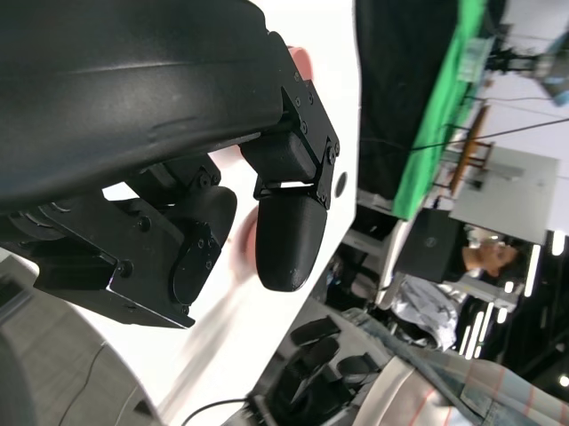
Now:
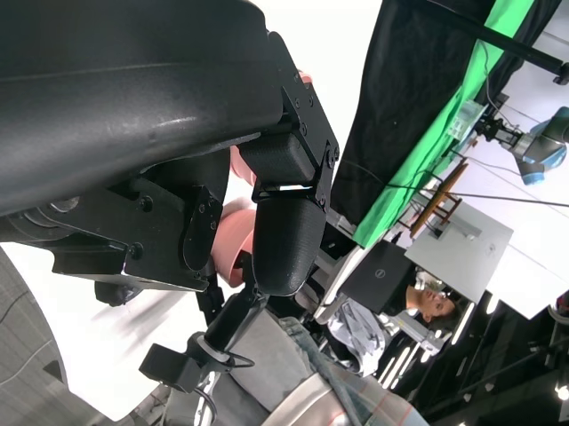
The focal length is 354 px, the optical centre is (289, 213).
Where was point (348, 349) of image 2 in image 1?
[420, 327]
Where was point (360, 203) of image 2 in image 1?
[390, 176]
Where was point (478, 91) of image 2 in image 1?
[481, 26]
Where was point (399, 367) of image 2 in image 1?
[478, 334]
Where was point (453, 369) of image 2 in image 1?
[536, 322]
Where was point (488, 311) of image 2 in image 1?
[555, 252]
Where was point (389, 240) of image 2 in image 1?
[430, 207]
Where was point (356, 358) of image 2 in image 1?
[431, 334]
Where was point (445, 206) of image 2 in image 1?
[479, 155]
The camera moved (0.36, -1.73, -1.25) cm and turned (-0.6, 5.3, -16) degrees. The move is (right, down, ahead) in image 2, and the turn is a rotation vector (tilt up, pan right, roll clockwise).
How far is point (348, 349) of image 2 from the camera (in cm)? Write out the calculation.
Same point in image 1: (420, 327)
Lens distortion: small
Without the rotation = (420, 327) rotated by (0.6, -5.3, 16) degrees = (349, 346)
Shift in y = 346 - 349 = -3 px, too small to triangulate
Depth ≈ 219.5 cm
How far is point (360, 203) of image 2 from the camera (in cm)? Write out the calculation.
Same point in image 1: (390, 176)
Lens distortion: small
Without the rotation = (390, 176) rotated by (0.6, -5.3, 16) degrees = (362, 197)
Shift in y = 197 - 203 = -6 px, too small to triangulate
Depth ≈ 117.9 cm
